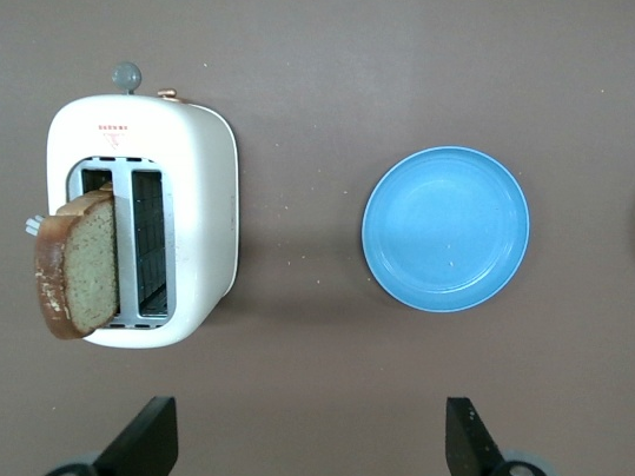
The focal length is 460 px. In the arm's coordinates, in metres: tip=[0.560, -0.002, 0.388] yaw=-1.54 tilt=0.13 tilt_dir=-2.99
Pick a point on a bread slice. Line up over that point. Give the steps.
Bread slice: at (74, 249)
Where the gripper would land: (328, 215)
Gap right in the image ≈ -0.182 m
Gap up in the image ≈ 0.019 m (as if seen from straight overhead; perspective puts the point's pixel below the landing spot)
Image right, in the arm's axes = (cos(yaw), sin(yaw)) = (cos(-1.54), sin(-1.54)) = (0.031, -1.000)
Image up, in the arm's axes = (-sin(yaw), cos(yaw)) = (1.000, 0.031)
Move = gap right * image right + gap up * image up = -0.182 * (0.031, -1.000) + 0.019 * (1.000, 0.031) = (0.013, 0.183) m
New position = tip + move = (0.560, -0.002) + (0.013, 0.183) = (0.573, 0.181) m
Length of the move = sqrt(0.013^2 + 0.183^2) = 0.183 m
Lined up already (within 0.02 m)? 0.183 >= 0.02, so no
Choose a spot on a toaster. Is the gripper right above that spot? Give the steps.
Toaster: at (164, 149)
Where the gripper would land: (328, 215)
Gap right in the image ≈ -0.131 m
Gap up in the image ≈ 0.087 m
Image right, in the arm's axes = (cos(yaw), sin(yaw)) = (cos(-1.54), sin(-1.54)) = (0.031, -1.000)
Image up, in the arm's axes = (-sin(yaw), cos(yaw)) = (1.000, 0.031)
Move = gap right * image right + gap up * image up = -0.131 * (0.031, -1.000) + 0.087 * (1.000, 0.031) = (0.083, 0.134) m
New position = tip + move = (0.560, -0.002) + (0.083, 0.134) = (0.643, 0.132) m
Length of the move = sqrt(0.083^2 + 0.134^2) = 0.158 m
Lined up (within 0.02 m)? 0.158 >= 0.02, so no
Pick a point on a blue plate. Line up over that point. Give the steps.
Blue plate: at (447, 216)
Where the gripper would land: (328, 215)
Gap right in the image ≈ 0.143 m
Gap up in the image ≈ -0.002 m
Image right, in the arm's axes = (cos(yaw), sin(yaw)) = (cos(-1.54), sin(-1.54)) = (0.031, -1.000)
Image up, in the arm's axes = (-sin(yaw), cos(yaw)) = (1.000, 0.031)
Move = gap right * image right + gap up * image up = 0.143 * (0.031, -1.000) + (-0.002) * (1.000, 0.031) = (0.002, -0.143) m
New position = tip + move = (0.560, -0.002) + (0.002, -0.143) = (0.562, -0.145) m
Length of the move = sqrt(0.002^2 + (-0.143)^2) = 0.143 m
Lined up already (within 0.02 m)? 0.143 >= 0.02, so no
